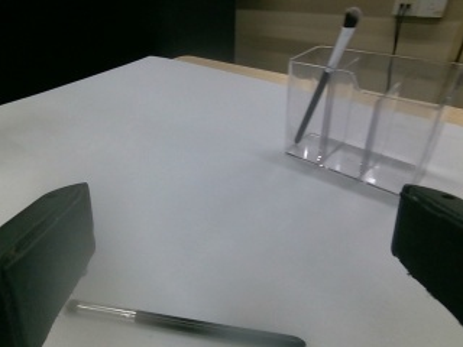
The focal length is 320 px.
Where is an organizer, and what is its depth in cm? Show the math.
Position in the image: (368, 139)
Edge pixels: (286, 110), (438, 130)
Apparent span = √((438 − 286)² + (130 − 110)²) = 153 px
Actual span ≈ 12.8 cm
Depth = focal length × actual span ÷ apparent span = 320 × 12.8 ÷ 153 = 26.8 cm
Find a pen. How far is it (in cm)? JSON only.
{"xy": [181, 324], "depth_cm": 19.2}
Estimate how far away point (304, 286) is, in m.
0.209
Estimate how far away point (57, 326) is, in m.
0.200
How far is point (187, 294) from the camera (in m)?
0.212
